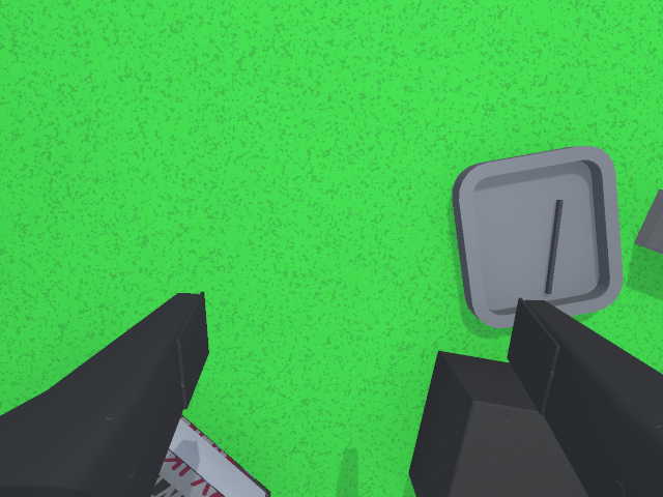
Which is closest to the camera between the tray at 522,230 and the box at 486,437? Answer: The box.
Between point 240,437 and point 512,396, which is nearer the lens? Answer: Point 512,396.
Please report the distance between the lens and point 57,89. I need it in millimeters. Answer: About 247 mm.
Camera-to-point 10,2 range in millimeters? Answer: About 239 mm.
